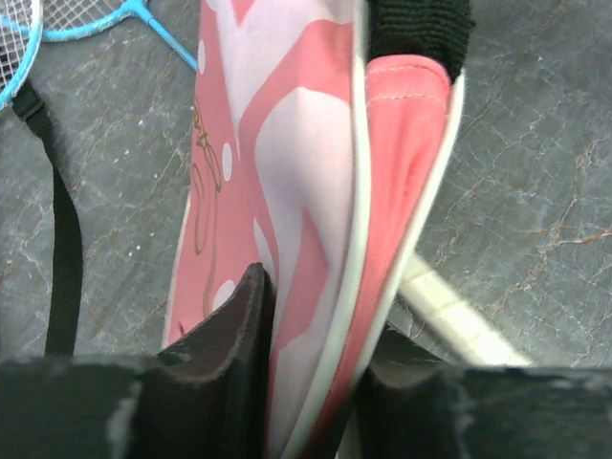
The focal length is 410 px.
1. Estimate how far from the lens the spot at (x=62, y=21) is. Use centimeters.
35.4 centimeters
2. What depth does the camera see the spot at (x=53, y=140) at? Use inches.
13.0 inches
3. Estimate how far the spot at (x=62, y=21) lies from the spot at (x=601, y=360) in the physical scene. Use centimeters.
48.0 centimeters
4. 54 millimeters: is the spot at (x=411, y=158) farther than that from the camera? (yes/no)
yes
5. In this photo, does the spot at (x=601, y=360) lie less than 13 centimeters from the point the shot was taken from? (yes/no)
no
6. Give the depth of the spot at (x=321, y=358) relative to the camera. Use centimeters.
8.0 centimeters
